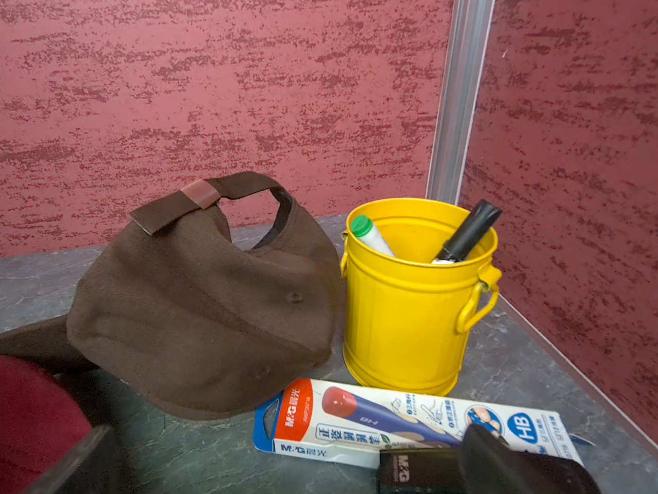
Is it the surface at (160,99) or the pencil box @ (386,417) that's closer to the camera? Tell me briefly.
the pencil box @ (386,417)

what's the real distance the surface at (183,303) to the pencil box @ (386,417)
Round it. Tell me briefly.
15 centimetres

What's the range from the camera to the surface at (318,465)? Round it. Tell me briefly.
Approximately 22 centimetres.

Distance between the surface at (160,99) and the surface at (400,216) please
Round it. Tell me briefly.
About 31 centimetres.

